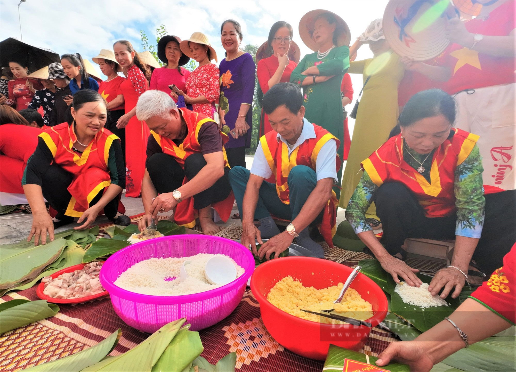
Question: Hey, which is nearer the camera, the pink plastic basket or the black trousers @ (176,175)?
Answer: pink plastic basket

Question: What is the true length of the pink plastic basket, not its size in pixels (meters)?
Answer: 0.52

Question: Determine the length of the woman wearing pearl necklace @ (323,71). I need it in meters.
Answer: 1.24

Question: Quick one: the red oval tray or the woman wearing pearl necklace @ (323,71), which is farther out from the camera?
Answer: woman wearing pearl necklace

